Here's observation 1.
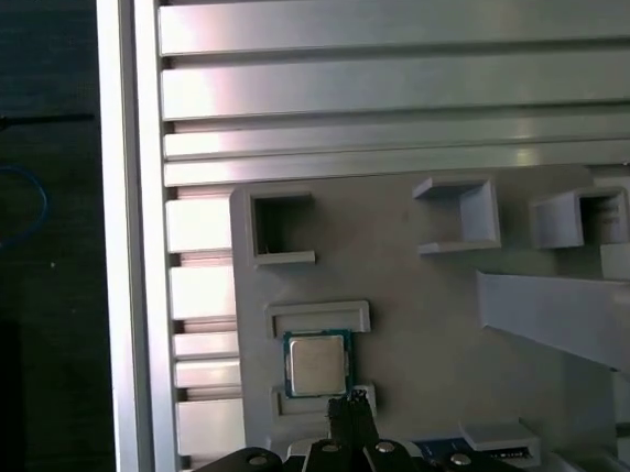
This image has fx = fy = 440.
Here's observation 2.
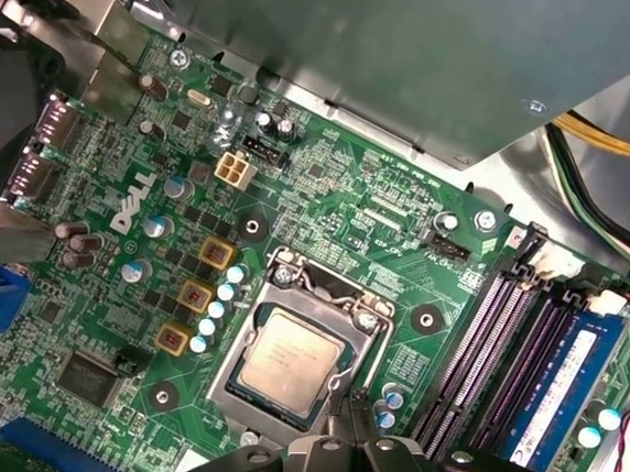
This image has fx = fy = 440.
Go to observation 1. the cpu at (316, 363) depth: 9.3 inches
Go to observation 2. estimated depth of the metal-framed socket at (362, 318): 6.5 inches
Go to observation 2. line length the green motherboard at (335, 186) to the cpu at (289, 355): 2.6 inches
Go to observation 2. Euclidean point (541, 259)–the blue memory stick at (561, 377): 1.6 inches
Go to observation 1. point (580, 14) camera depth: 10.6 inches
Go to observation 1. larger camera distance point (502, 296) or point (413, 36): point (413, 36)
